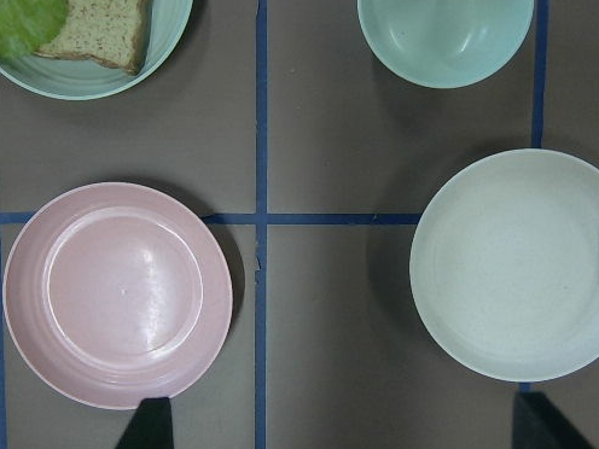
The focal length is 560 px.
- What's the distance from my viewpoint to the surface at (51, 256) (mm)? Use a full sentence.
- The surface at (51, 256) appears at a camera distance of 510 mm.
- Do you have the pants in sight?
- nope
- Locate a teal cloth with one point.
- I can't spot any teal cloth.
